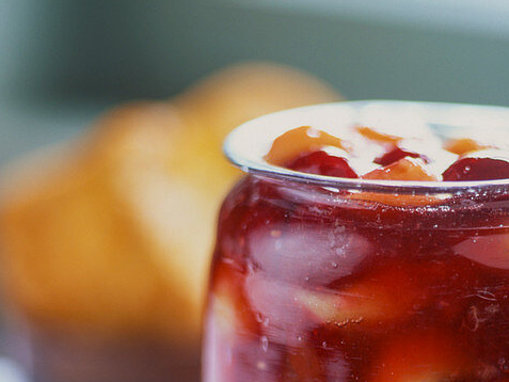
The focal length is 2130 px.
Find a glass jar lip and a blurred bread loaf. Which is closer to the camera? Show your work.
Glass jar lip: pixel (411, 121), depth ≈ 44.3 cm
Blurred bread loaf: pixel (127, 211), depth ≈ 55.4 cm
Depths: 44.3 < 55.4
Closer to the camera: glass jar lip
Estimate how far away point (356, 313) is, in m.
0.395
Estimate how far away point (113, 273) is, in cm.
54.7
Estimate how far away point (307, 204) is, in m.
0.402
